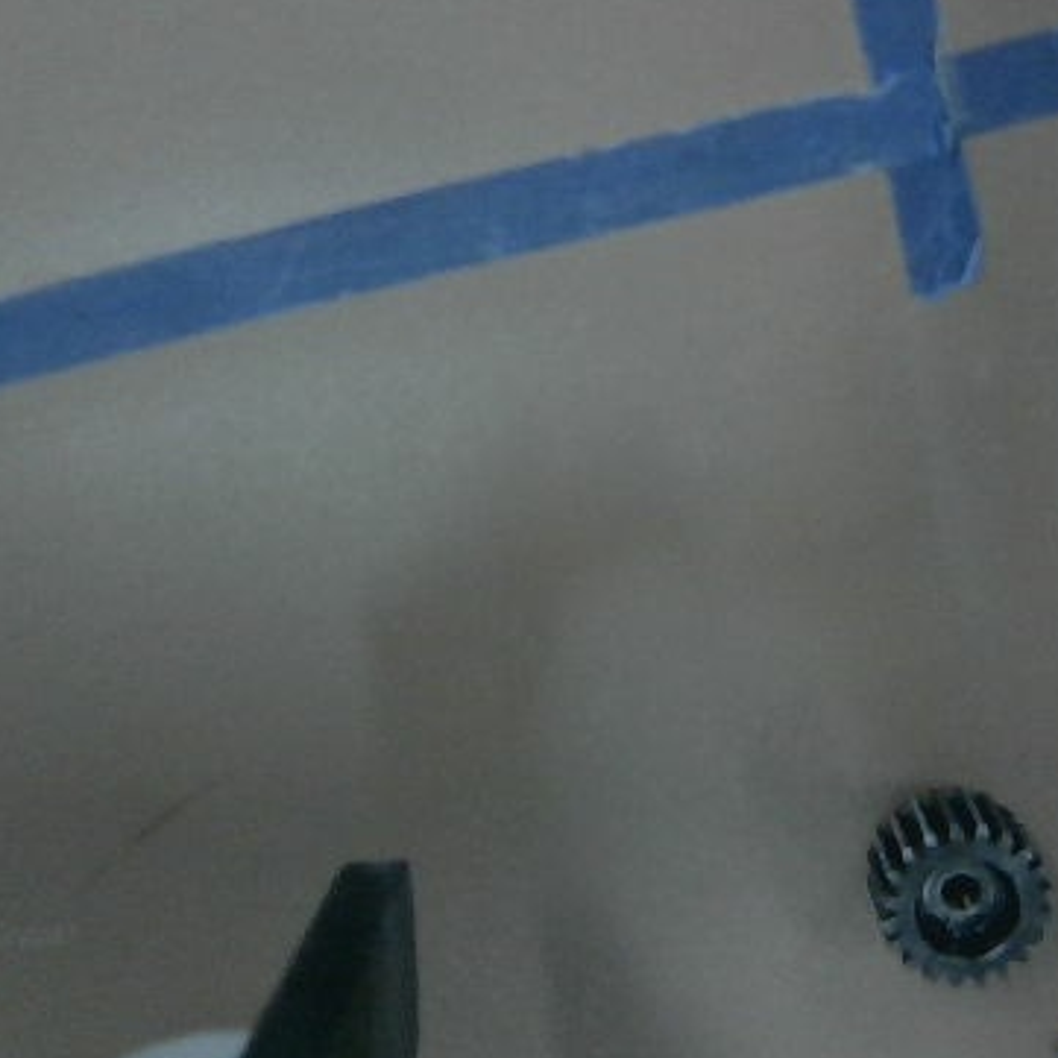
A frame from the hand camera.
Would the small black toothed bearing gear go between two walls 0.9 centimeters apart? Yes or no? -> no
